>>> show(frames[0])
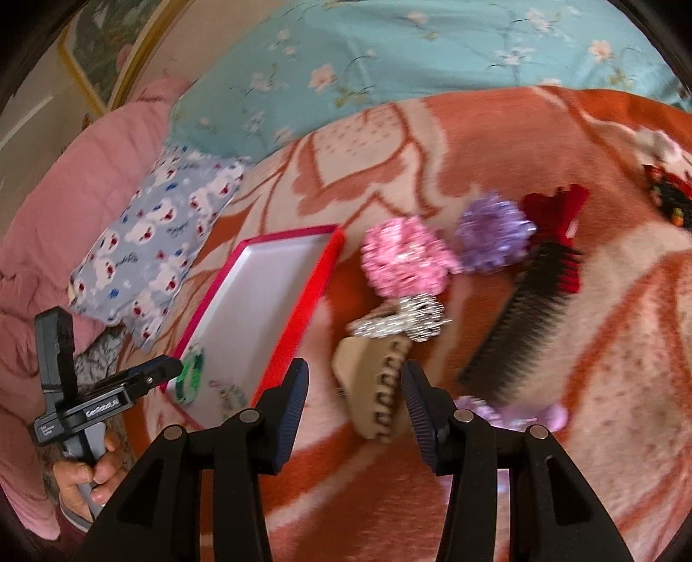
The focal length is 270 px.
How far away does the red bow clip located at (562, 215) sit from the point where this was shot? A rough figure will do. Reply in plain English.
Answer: The distance between the lens and the red bow clip located at (562, 215) is 17 cm.
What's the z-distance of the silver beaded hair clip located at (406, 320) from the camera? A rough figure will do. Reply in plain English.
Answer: From the viewpoint of this photo, the silver beaded hair clip located at (406, 320) is 21 cm away.
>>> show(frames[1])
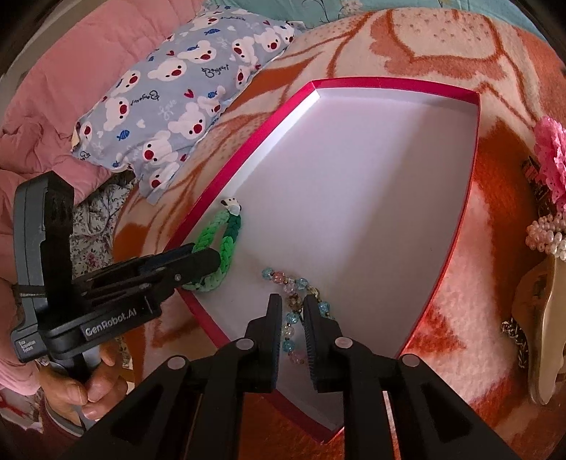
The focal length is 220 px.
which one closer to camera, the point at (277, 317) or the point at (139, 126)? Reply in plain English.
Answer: From the camera's viewpoint, the closer of the point at (277, 317) and the point at (139, 126) is the point at (277, 317).
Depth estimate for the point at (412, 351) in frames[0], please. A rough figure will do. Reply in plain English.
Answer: Along the camera's viewing axis, the point at (412, 351) in frames[0] is 22 cm out.
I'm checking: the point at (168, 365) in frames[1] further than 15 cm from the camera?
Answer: no
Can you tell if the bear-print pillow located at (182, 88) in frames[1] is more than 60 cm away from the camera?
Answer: no
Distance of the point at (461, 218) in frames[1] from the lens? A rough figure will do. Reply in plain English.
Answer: The estimated depth of the point at (461, 218) in frames[1] from the camera is 9 cm.
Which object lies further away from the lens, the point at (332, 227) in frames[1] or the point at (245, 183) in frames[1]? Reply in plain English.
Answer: Between the point at (332, 227) in frames[1] and the point at (245, 183) in frames[1], the more distant from the lens is the point at (245, 183) in frames[1].
